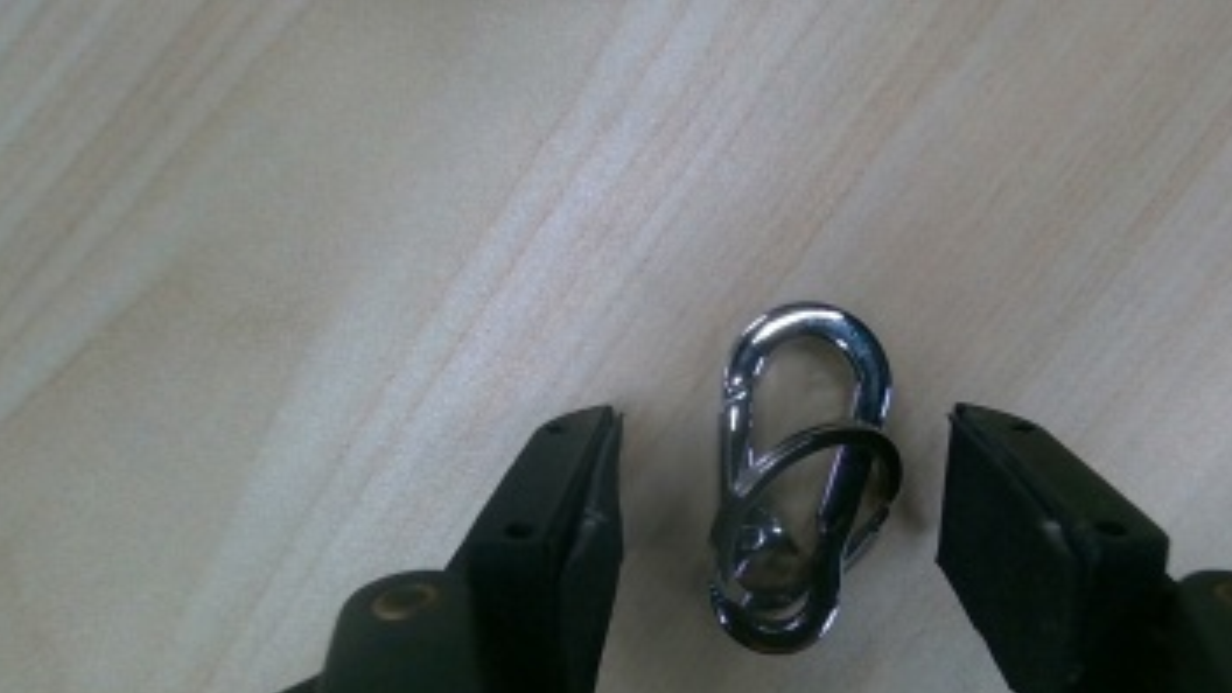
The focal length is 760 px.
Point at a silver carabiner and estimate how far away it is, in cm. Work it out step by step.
Pixel: (775, 589)
Edges: (795, 647), (821, 305)
Size in the image = sqrt((821 - 795)**2 + (647 - 305)**2) = 343 px
True size ~ 4.6 cm
Depth = focal length * true size / size in the image = 760 * 4.6 / 343 = 10.2 cm
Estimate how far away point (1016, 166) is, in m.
0.11
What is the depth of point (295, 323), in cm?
10.5
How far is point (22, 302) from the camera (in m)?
0.10
